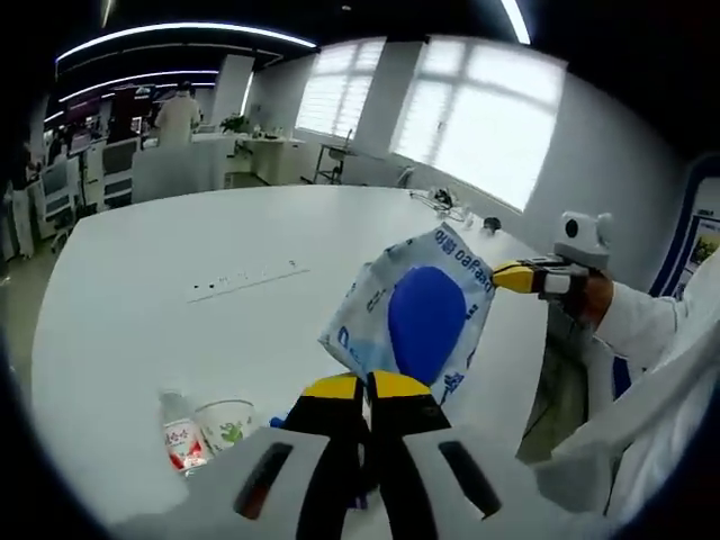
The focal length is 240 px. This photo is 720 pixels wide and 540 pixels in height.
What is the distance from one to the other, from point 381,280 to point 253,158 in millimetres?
4471

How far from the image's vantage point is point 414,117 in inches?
92.77

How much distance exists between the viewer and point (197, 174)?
2.738 ft

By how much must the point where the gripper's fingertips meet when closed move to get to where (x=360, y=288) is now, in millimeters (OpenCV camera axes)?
(-1, -38, 18)

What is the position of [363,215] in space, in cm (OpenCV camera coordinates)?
(-1.0, -20.9, 93.6)

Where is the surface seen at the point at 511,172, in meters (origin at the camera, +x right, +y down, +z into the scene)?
(1.395, -0.915, 1.845)

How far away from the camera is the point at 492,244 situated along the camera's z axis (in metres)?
1.17

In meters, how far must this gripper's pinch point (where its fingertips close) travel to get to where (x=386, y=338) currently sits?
0.03

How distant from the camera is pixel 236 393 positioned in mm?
252

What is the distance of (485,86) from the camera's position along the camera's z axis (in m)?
1.69

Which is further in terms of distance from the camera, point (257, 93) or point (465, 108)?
point (257, 93)

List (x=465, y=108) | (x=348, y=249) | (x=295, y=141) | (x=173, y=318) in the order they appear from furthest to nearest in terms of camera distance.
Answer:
(x=295, y=141) > (x=465, y=108) > (x=348, y=249) > (x=173, y=318)

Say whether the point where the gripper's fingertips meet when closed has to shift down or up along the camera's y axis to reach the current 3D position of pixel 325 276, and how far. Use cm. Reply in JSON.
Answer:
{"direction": "up", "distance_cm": 3.1}

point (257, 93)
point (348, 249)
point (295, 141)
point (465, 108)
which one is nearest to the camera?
point (348, 249)

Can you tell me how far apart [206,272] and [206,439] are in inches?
14.01

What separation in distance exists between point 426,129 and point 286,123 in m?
3.23

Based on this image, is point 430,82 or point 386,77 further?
point 386,77

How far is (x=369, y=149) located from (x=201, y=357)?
10.228 feet

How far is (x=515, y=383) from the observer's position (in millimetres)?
386

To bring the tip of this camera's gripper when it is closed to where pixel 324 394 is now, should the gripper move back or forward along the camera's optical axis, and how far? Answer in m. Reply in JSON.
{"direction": "back", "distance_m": 0.036}

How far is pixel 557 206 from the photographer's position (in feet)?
5.15

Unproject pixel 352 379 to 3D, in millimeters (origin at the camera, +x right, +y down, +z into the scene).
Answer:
(-6, 51, 101)

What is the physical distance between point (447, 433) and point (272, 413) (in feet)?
0.91

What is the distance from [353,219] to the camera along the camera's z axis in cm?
86.2

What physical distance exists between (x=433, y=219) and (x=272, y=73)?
19.737 feet

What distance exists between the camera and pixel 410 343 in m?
0.15

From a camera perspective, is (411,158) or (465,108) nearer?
(465,108)
